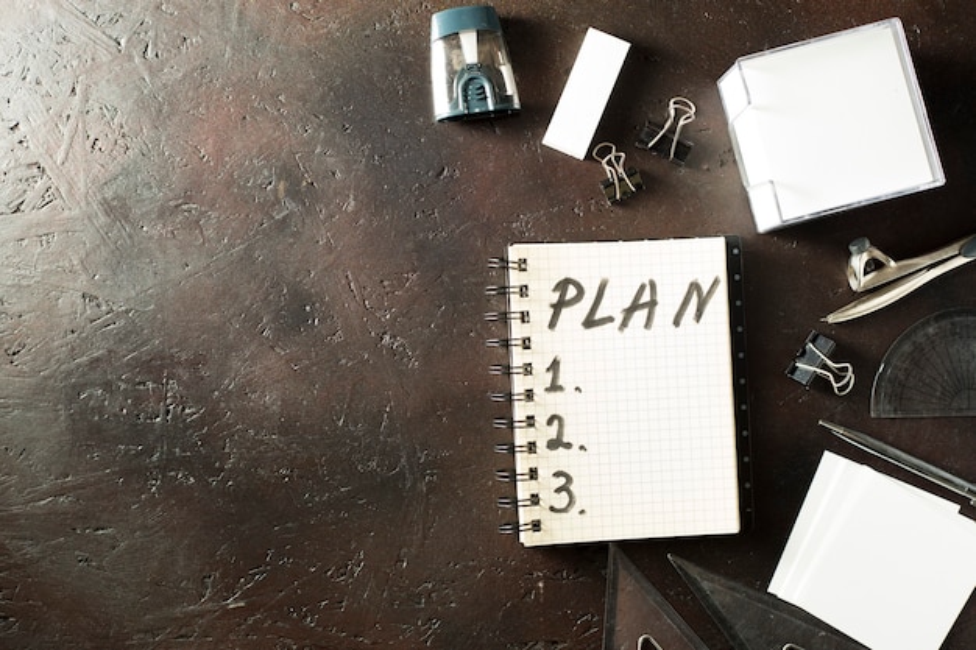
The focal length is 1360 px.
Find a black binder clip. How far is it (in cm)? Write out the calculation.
Pixel: (820, 365)
Edges: (797, 353), (853, 387)
Apparent span = √((853 - 797)² + (387 - 353)²) = 66 px
Actual span ≈ 3.3 cm
Distance from the camera = focal length × actual span / apparent span = 1360 × 3.3 / 66 = 68.0 cm
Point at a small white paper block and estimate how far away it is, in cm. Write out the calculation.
Pixel: (830, 125)
Edges: (736, 151), (920, 98)
Apparent span = √((920 - 736)² + (151 - 98)²) = 191 px
Actual span ≈ 9.1 cm
Distance from the camera = focal length × actual span / apparent span = 1360 × 9.1 / 191 = 64.8 cm
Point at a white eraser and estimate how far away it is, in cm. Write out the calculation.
Pixel: (587, 94)
Edges: (563, 151), (610, 36)
Apparent span = √((610 - 563)² + (151 - 36)²) = 124 px
Actual span ≈ 6.2 cm
Distance from the camera = focal length × actual span / apparent span = 1360 × 6.2 / 124 = 68.0 cm
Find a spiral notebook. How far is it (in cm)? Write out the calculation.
Pixel: (622, 390)
Edges: (622, 243), (625, 536)
Apparent span = √((625 - 622)² + (536 - 243)²) = 293 px
Actual span ≈ 14.4 cm
Distance from the camera = focal length × actual span / apparent span = 1360 × 14.4 / 293 = 66.8 cm
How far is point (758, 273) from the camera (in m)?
0.678
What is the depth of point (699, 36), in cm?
67.8
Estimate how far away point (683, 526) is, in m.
0.666
